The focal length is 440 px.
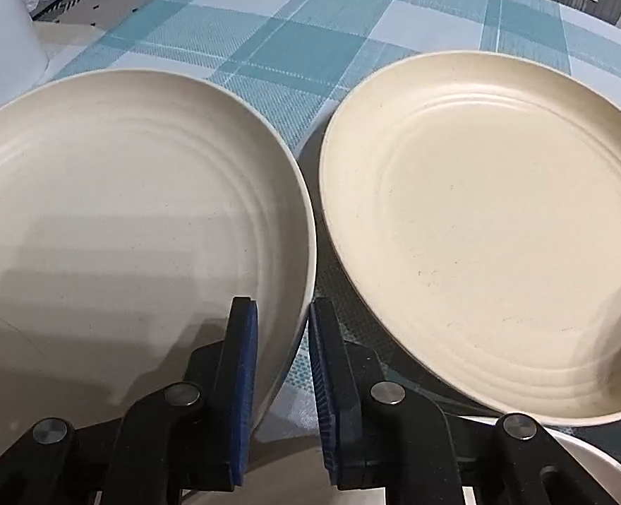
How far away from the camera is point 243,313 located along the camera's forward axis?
0.11 metres

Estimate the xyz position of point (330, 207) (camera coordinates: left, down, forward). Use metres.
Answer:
(-0.008, -0.017, 0.162)

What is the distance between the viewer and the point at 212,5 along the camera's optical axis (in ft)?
0.92

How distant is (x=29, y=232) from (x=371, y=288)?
14.1 centimetres

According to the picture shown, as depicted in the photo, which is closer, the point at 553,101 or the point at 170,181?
the point at 170,181

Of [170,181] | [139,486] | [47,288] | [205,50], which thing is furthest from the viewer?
[205,50]

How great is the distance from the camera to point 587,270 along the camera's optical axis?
17.6 centimetres

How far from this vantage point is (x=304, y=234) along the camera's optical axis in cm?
14.1

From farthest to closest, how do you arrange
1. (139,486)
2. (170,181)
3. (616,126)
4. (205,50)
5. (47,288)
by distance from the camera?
(205,50), (616,126), (170,181), (47,288), (139,486)

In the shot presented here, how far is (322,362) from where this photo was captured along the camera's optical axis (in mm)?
89

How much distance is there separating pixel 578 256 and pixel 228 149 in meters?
0.17

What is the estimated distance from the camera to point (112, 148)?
0.17 metres

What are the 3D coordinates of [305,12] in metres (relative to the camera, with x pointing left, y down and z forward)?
(0.002, -0.172, 0.277)

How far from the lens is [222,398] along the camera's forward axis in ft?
0.25

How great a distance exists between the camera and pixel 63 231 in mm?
157

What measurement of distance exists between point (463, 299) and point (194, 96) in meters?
0.15

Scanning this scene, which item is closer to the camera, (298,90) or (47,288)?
(47,288)

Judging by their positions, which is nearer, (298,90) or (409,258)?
(409,258)

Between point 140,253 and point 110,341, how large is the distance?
0.04 meters

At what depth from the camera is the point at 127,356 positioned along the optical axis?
0.13 metres

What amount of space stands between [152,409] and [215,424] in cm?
1.2

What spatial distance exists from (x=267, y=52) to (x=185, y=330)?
0.612 ft

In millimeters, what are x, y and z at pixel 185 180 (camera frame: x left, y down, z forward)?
(51, -29, 169)
